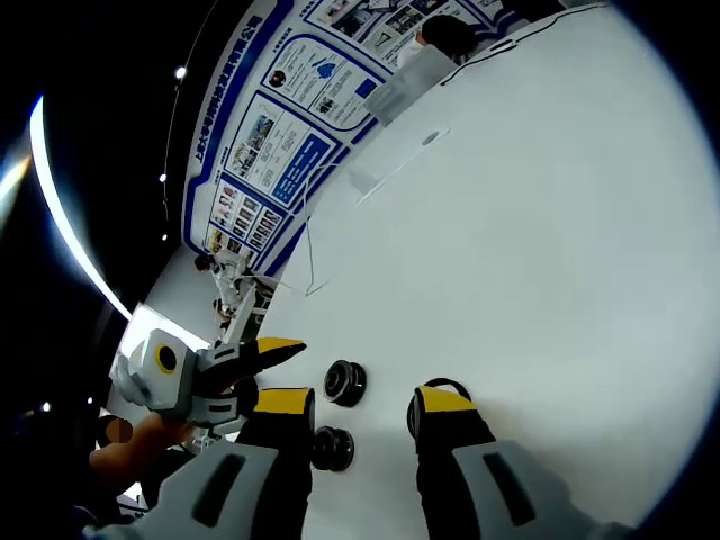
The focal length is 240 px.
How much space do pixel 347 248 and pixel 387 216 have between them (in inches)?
4.15

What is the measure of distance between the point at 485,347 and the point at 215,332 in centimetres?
436.6

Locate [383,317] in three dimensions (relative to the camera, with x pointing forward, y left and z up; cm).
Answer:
(22.8, -1.8, -3.8)

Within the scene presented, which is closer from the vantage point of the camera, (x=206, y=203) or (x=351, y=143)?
(x=351, y=143)

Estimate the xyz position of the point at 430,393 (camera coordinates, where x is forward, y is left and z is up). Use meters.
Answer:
(0.096, -0.030, -0.052)

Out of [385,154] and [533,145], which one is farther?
[385,154]

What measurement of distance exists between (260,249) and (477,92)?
3650 mm

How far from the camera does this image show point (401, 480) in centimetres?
11.1

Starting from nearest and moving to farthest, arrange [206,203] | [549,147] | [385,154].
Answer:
[549,147], [385,154], [206,203]

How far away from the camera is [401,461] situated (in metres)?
0.121

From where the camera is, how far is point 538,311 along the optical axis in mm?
107

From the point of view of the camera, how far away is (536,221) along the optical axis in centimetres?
13.3

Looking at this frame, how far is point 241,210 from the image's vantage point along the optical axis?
113.10 inches

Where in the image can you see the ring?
(412, 416)

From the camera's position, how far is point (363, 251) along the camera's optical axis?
13.84 inches

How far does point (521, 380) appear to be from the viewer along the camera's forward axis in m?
0.095

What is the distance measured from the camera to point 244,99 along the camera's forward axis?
162.9cm

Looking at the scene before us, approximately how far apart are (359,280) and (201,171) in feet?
10.699
